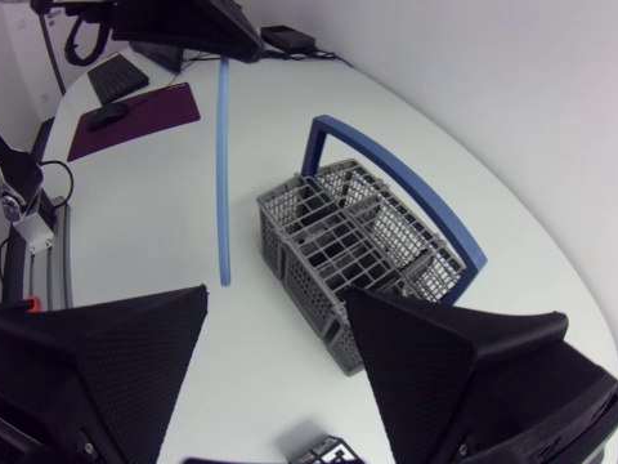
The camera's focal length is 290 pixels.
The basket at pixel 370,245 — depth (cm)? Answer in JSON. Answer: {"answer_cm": 30.0}
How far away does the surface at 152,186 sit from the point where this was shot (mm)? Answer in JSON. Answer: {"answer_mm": 477}
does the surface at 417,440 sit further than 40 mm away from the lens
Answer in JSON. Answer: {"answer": true}
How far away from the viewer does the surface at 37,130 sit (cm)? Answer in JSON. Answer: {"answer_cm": 166.8}
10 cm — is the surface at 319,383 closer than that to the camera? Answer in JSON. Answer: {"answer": false}
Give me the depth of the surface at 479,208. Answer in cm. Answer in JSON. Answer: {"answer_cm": 52.5}
